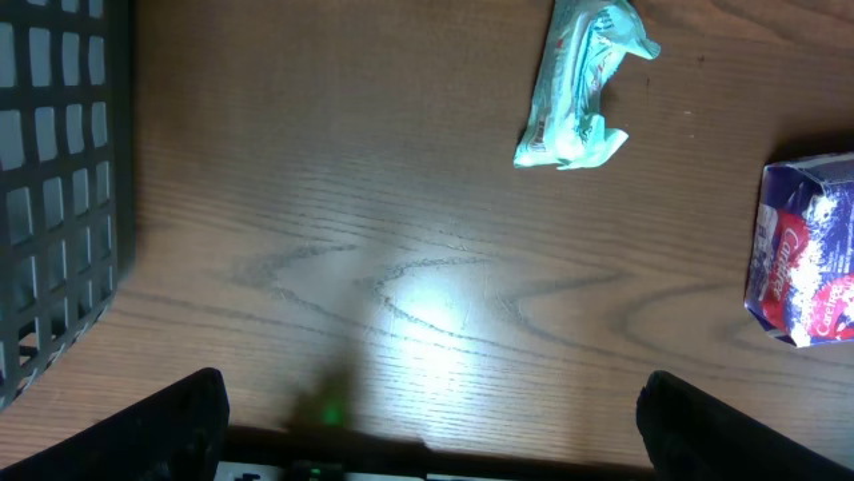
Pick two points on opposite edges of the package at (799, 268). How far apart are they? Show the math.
True size ≈ 13.0 cm
Opposite edges: (799, 162), (799, 345)
Size in pixels = 345 − 162 = 183 px
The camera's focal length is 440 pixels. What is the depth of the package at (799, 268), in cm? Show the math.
Depth = focal length × true size / size in pixels = 440 × 13.0 / 183 = 31.3 cm
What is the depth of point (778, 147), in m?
0.32
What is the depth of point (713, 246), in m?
0.34
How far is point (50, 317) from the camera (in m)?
0.24
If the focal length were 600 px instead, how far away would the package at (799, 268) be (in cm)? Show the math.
Depth = focal length × true size / size in pixels = 600 × 13.0 / 183 = 42.6 cm
